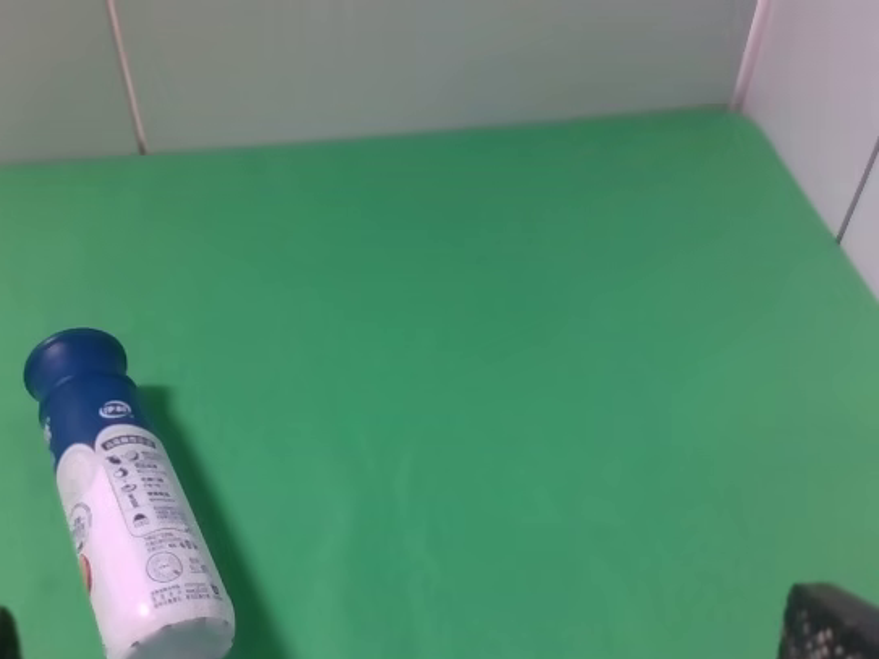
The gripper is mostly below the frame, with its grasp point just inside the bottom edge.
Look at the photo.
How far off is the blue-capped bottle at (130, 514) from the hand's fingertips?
29.2 cm
